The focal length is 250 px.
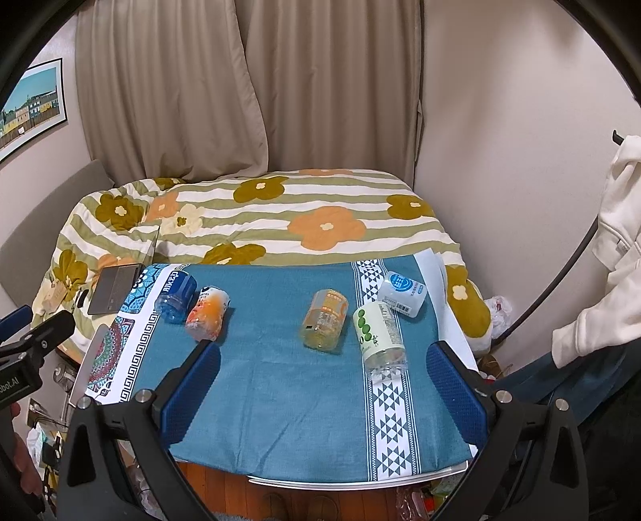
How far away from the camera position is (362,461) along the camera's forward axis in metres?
0.25

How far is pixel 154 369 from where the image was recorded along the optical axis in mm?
331

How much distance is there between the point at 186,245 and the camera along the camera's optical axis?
0.88 meters

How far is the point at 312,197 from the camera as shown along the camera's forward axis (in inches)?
41.67

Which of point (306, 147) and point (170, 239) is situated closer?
point (170, 239)

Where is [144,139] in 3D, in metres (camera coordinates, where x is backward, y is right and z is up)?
(-1.069, -1.102, 0.833)

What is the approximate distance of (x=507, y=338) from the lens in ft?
2.24

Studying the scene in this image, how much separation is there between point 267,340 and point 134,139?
1.62 meters

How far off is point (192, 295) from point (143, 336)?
0.14 metres

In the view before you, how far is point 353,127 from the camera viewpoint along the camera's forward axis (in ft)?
4.09

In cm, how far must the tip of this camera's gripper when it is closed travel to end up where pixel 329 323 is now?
21.7

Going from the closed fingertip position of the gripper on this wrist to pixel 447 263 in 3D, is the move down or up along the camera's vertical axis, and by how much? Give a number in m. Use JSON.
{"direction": "up", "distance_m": 0.066}

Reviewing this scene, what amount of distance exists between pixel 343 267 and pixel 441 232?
527 millimetres

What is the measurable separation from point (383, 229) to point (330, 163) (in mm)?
746

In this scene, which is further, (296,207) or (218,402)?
(296,207)

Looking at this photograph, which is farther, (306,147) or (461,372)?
(306,147)

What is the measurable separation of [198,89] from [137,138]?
527mm

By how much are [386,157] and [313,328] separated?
4.544 ft

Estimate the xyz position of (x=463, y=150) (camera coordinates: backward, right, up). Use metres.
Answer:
(-0.840, 0.616, 0.529)

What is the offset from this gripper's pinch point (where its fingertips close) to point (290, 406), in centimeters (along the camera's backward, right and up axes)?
(-17.6, -4.4, -14.9)

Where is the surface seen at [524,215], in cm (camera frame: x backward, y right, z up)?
(-57.4, 65.5, 18.6)

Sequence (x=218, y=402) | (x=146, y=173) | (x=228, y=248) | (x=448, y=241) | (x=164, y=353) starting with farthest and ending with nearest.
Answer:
(x=146, y=173) → (x=228, y=248) → (x=448, y=241) → (x=164, y=353) → (x=218, y=402)

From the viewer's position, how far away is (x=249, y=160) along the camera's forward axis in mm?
1279

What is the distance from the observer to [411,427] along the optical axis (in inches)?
10.74

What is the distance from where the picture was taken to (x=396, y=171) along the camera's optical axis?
56.40 inches

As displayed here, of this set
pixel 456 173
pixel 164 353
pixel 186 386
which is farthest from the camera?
pixel 456 173

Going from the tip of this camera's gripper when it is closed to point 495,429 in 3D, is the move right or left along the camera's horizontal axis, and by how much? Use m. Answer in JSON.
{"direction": "right", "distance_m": 0.053}
